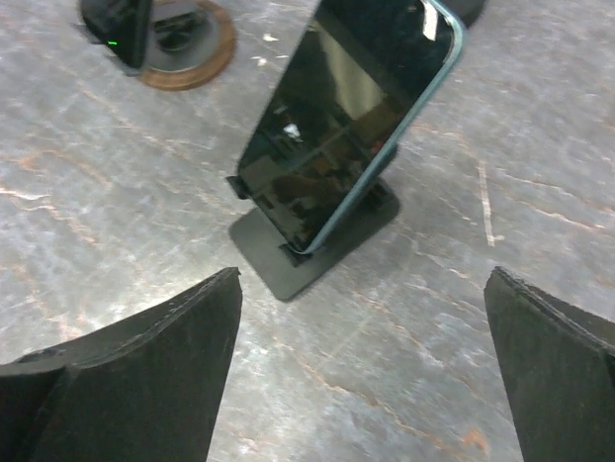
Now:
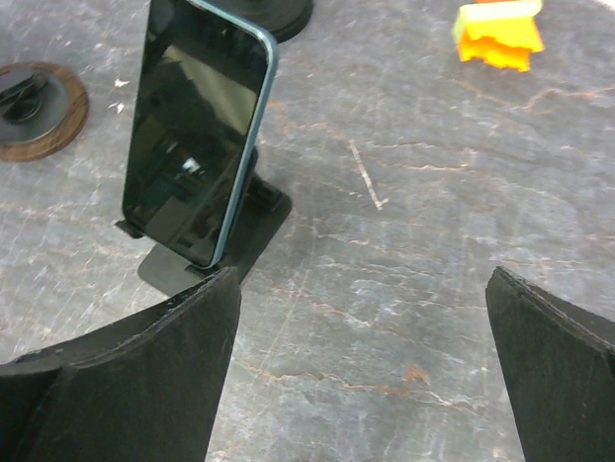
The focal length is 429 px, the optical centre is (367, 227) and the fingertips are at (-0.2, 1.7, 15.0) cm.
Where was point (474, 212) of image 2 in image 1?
[595, 282]
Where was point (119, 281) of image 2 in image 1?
[208, 232]
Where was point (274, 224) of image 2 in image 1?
[375, 224]
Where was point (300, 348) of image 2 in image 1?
[362, 364]
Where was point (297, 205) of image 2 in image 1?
[404, 212]
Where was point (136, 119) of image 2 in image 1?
[280, 78]
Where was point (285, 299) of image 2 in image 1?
[362, 306]
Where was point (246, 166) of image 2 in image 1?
[382, 161]
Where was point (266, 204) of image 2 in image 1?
[375, 201]
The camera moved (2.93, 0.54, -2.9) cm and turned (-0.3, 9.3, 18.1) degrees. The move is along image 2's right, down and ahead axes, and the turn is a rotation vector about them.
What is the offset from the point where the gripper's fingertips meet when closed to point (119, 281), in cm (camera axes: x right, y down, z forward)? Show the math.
Match in image 1: (208, 232)
Lens distortion: small, but there's too little parallax to triangulate reliably
Depth by eye ≈ 32.2 cm
Right of the camera ≈ -18.8 cm
Down from the camera ≈ 4.1 cm
From the fingertips = (right, down, depth) − fingertips = (-18.8, 4.1, 32.2) − (-0.2, 1.7, 15.0) = (-18.6, 2.4, 17.2) cm
Between the fingers? no
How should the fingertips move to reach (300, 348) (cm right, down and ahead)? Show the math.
Match in image 1: (362, 364)
Lens distortion: small
With the camera's turn undone = (362, 364) rotated by (0.3, -9.3, -18.1) degrees = (336, 368)
Parallax in x = 336 − 300 = 36 px
Pixels from centre = 336 − 367 = -31 px
Depth = (focal length × move right − pixels from centre × move ahead) / parallax = (429 × 2.93 − (-31) × (-2.9)) / 36 = (1256.97 − 89.9) / 36 = 1167.07 / 36 = 32.4 cm
Right of the camera = (x − centre x) × depth / focal length = (300 − 367) × 32.4 / 429 = -5.1 cm
Down from the camera = (y − centre y) × depth / focal length = (348 − 227) × 32.4 / 429 = 9.1 cm
From the fingertips = (right, down, depth) − fingertips = (-5.1, 9.1, 32.4) − (-0.2, 1.7, 15.0) = (-4.9, 7.4, 17.4) cm
Between the fingers? no
